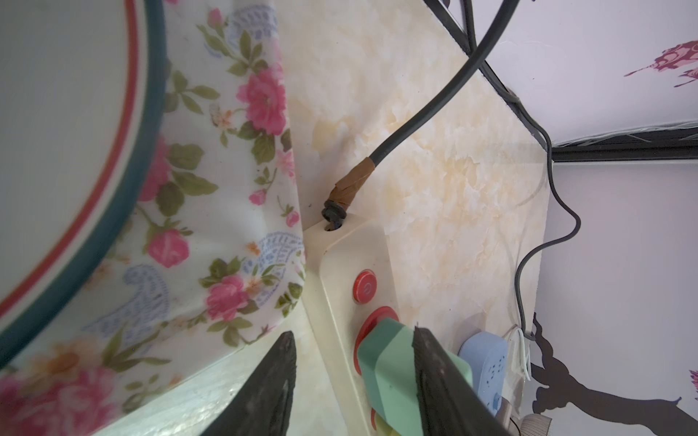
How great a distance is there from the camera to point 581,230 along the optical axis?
0.570 m

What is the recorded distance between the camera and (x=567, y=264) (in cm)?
58.2

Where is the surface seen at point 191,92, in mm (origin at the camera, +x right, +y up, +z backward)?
(-60, 41, -91)

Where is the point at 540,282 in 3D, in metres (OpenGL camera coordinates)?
(0.478, -0.170, -0.615)

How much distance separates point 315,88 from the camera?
0.431 ft

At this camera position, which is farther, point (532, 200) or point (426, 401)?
point (532, 200)

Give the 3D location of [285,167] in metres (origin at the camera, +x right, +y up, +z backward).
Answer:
(-0.028, 0.017, -0.105)

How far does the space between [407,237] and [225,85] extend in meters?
0.158

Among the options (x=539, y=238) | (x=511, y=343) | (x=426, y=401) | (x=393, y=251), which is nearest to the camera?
(x=426, y=401)

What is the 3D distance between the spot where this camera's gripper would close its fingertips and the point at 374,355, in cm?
2.1

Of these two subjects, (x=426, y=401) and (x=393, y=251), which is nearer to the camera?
(x=426, y=401)

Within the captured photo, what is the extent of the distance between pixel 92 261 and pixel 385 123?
15.8cm

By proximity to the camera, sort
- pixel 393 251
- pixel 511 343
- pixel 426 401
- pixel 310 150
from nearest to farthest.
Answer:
pixel 426 401 < pixel 310 150 < pixel 393 251 < pixel 511 343

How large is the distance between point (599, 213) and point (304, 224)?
726mm

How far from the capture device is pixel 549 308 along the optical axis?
1.973 ft

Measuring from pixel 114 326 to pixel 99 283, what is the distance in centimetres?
1.5

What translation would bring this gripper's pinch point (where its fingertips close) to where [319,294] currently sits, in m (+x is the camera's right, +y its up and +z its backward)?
(-0.016, 0.013, -0.021)

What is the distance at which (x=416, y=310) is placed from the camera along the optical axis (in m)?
0.221

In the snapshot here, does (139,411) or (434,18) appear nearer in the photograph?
(139,411)

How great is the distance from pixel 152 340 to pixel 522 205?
1.642ft

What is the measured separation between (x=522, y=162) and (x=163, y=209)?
1.555 ft

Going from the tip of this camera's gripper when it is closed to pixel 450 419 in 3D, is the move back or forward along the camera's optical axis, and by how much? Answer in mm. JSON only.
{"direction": "back", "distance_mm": 34}

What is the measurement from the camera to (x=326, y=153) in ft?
0.457

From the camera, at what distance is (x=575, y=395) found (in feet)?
1.835

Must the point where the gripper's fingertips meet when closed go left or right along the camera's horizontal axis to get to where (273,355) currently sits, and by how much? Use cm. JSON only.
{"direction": "left", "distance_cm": 2.5}

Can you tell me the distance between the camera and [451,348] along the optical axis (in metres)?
0.279

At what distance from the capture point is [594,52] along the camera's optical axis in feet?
1.022
